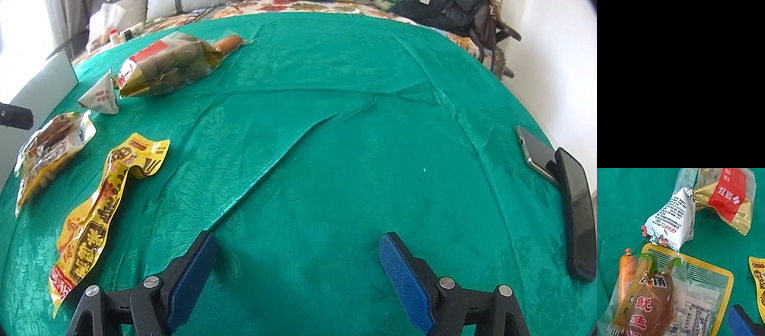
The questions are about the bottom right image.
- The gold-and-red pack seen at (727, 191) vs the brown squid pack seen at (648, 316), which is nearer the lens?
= brown squid pack
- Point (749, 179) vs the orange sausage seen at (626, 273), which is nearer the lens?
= orange sausage seen at (626, 273)
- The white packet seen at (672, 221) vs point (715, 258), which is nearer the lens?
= white packet seen at (672, 221)
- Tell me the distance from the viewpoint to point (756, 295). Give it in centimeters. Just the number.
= 19.1
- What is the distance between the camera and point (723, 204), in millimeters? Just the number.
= 163
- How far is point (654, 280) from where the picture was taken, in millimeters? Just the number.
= 124
